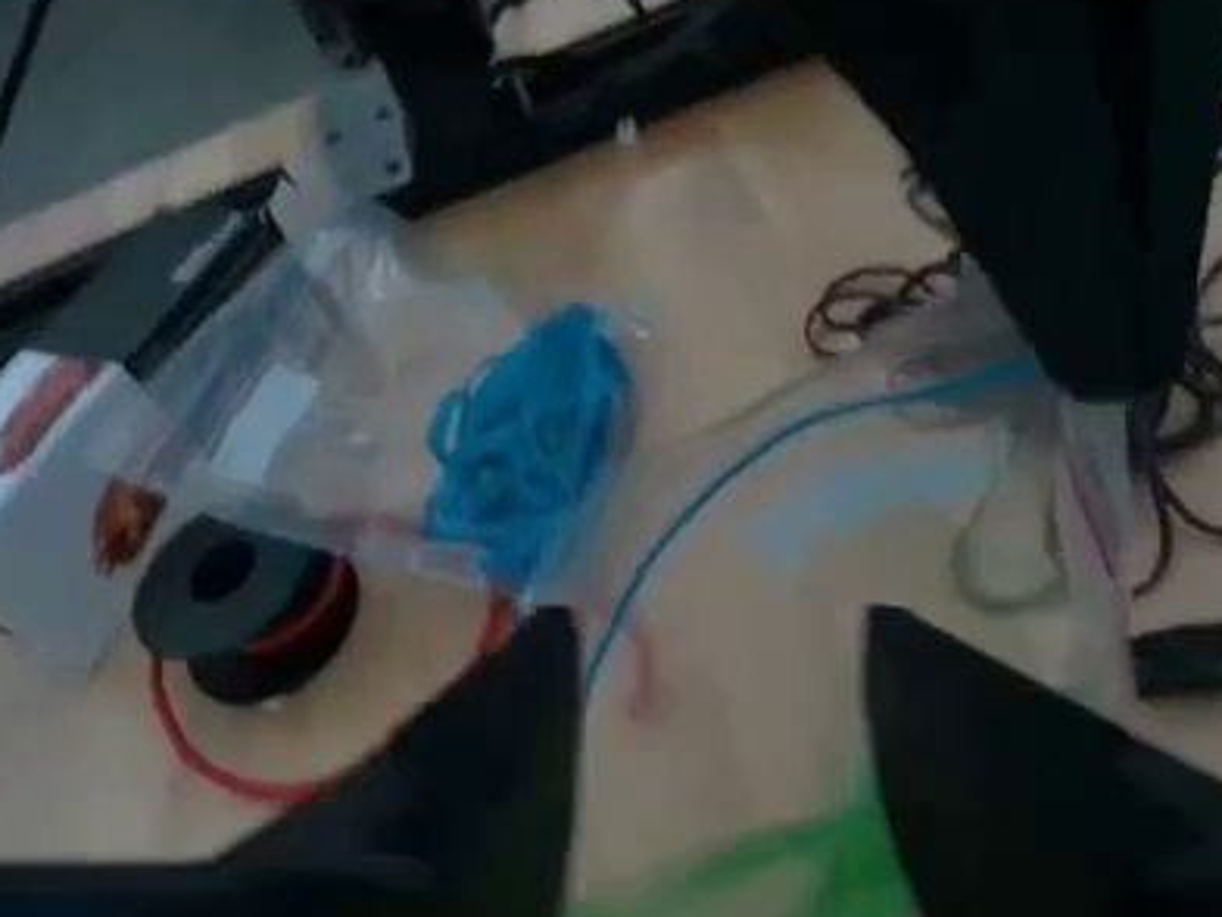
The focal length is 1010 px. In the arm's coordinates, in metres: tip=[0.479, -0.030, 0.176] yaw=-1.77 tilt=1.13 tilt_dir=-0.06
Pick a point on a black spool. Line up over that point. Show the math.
Black spool: pixel (244, 609)
Spot straight below the gripper: below the image
Gap right in the image ≈ -0.185 m
Gap up in the image ≈ 0.132 m
Image right, in the arm's axes = (cos(yaw), sin(yaw)) = (cos(-1.77), sin(-1.77)) = (-0.198, -0.980)
Image up, in the arm's axes = (-sin(yaw), cos(yaw)) = (0.980, -0.198)
Move = gap right · image right + gap up · image up = -0.185 · (-0.198, -0.980) + 0.132 · (0.980, -0.198) = (0.166, 0.155) m
New position = tip + move = (0.479, -0.030) + (0.166, 0.155) = (0.645, 0.125) m
Distance to move = √(0.166² + 0.155²) = 0.227 m
Lined up already (within 0.02 m)? 0.227 ≥ 0.02, so no
